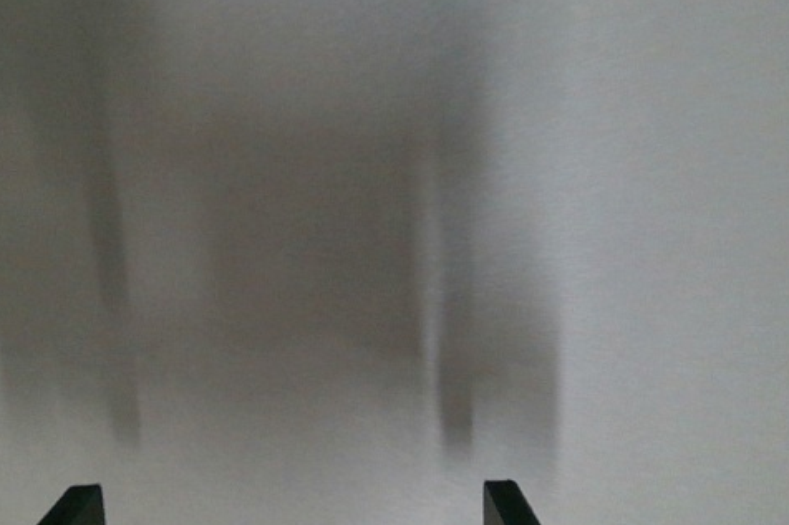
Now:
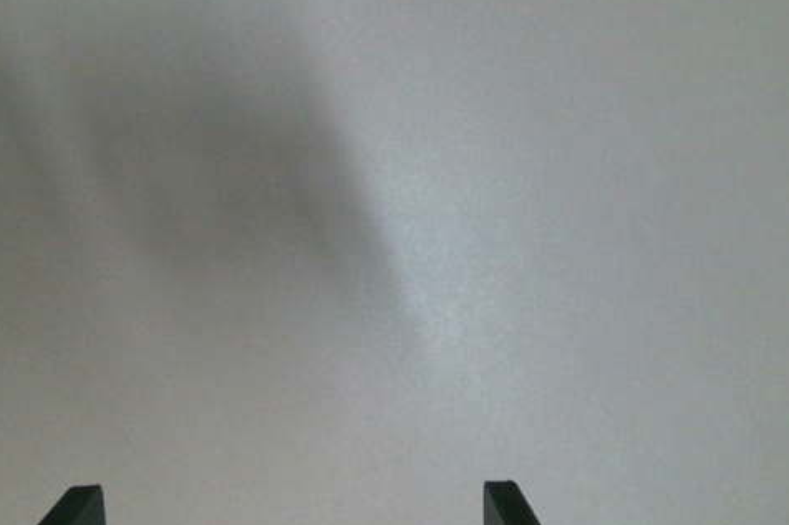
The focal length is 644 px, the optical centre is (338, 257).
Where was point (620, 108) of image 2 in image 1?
out of view
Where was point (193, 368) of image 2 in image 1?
out of view
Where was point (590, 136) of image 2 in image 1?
out of view
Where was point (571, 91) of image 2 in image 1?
out of view
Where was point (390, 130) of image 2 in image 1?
out of view
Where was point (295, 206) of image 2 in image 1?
out of view
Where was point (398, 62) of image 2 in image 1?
out of view
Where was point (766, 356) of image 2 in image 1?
out of view
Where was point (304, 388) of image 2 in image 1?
[319, 33]
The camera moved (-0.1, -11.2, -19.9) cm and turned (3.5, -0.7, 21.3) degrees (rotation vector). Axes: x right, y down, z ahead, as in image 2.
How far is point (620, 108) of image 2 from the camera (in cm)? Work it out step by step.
In image 1: out of view, so can't triangulate
Depth ≈ 33.5 cm
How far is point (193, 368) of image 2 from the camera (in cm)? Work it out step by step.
In image 1: out of view, so can't triangulate
Depth ≈ 35.5 cm
